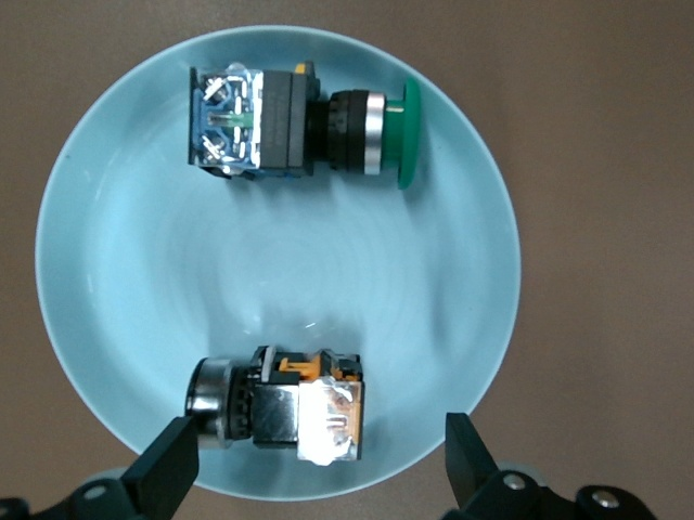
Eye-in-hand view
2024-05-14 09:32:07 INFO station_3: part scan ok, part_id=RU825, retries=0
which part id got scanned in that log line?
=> RU825
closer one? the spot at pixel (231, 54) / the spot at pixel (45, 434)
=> The nearer one is the spot at pixel (231, 54).
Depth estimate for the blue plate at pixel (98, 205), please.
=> I'd say 16.9 centimeters.
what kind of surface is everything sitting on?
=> plain brown flat surface
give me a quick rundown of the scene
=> Top-down wrist view of a round light blue plate with two electrical switch-type parts on it. The upper one has a green mushroom-style cap, and the lower one has a metallic round end with some orange on its body. Two black gripper fingers come in from the bottom edge.
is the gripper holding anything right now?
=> No, the jaws are open and don't appear to be gripping anything.
